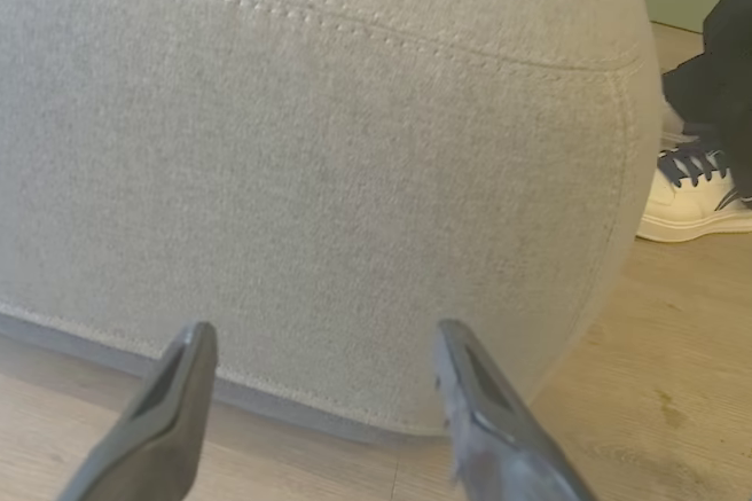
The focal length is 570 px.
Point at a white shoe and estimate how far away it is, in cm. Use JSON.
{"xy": [694, 205], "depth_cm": 71.5}
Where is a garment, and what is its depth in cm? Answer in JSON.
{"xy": [729, 91], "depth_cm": 68.3}
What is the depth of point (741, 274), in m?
0.711
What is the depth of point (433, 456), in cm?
46.7
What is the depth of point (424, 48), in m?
0.220
